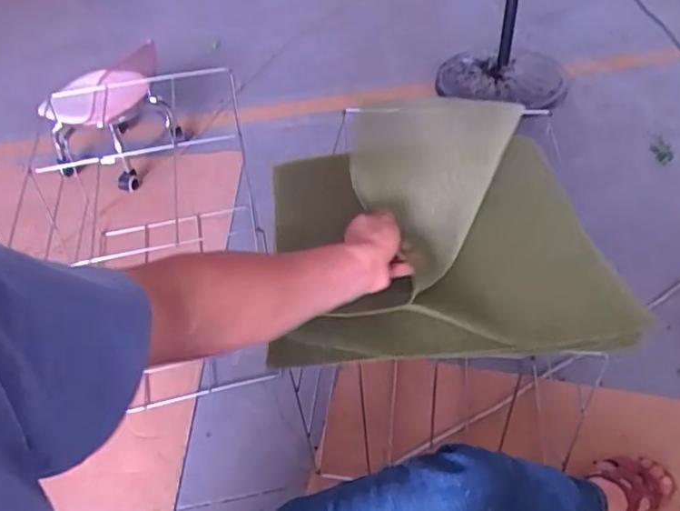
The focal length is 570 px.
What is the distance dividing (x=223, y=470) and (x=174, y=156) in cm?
96.8

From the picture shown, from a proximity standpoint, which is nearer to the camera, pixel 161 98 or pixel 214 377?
pixel 214 377

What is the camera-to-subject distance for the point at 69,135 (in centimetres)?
158.5

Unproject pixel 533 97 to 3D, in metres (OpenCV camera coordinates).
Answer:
(0.643, -0.524, 1.899)

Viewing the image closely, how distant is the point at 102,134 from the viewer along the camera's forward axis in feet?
5.282

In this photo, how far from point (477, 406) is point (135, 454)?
646 millimetres

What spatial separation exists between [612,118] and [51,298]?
1912 millimetres

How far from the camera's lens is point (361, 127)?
3.687ft

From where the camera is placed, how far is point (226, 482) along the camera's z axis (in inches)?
40.27

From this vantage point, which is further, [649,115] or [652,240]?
[649,115]

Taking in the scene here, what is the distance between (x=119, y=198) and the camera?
1.602 meters

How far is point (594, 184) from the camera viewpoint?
1.570 m

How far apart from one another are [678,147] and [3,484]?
6.189ft

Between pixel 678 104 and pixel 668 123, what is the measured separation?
0.078 m

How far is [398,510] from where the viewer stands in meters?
0.519

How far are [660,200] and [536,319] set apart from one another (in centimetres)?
104.8

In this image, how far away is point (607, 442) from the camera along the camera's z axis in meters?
1.008

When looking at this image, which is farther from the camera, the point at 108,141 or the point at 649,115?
the point at 649,115

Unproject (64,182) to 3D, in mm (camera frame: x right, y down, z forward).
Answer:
(-743, -197, 1555)

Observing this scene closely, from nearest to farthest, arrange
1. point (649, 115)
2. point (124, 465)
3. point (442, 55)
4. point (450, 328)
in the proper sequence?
point (450, 328) → point (124, 465) → point (649, 115) → point (442, 55)

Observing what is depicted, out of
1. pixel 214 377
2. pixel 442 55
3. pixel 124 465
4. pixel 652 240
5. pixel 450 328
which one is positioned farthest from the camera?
pixel 442 55

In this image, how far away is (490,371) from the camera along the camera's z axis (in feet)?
3.643

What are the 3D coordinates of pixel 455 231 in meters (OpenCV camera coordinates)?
(0.157, -0.033, 0.777)
